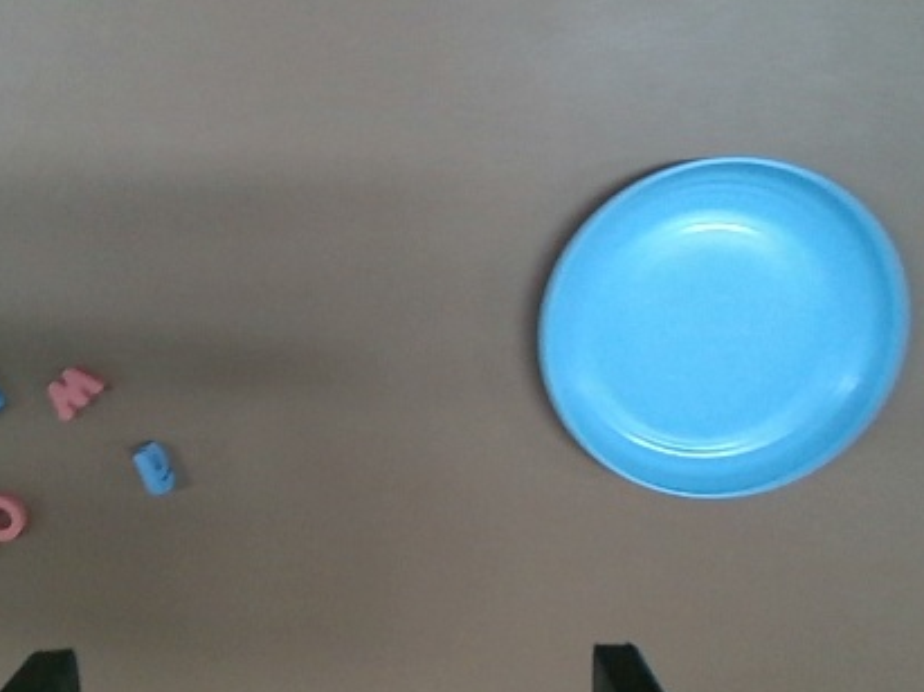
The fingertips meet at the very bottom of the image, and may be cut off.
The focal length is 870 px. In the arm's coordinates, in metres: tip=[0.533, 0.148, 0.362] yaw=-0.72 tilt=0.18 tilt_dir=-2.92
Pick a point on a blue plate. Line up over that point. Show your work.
Blue plate: at (729, 306)
Going straight down, the gripper lands at: (434, 285)
Error right in the picture ≈ 0.169 m
Error up in the picture ≈ -0.011 m
Picture right, in the arm's axes = (cos(yaw), sin(yaw)) = (cos(-0.72), sin(-0.72)) = (0.752, -0.659)
Picture up, in the arm's axes = (-sin(yaw), cos(yaw)) = (0.659, 0.752)
Move = error right * picture right + error up * picture up = 0.169 * (0.752, -0.659) + (-0.011) * (0.659, 0.752) = (0.120, -0.120) m
Target = tip + move = (0.533, 0.148) + (0.120, -0.120) = (0.653, 0.028) m
Length of the move = sqrt(0.120^2 + (-0.120)^2) = 0.170 m
Lined up already (within 0.02 m)? 0.170 >= 0.02, so no
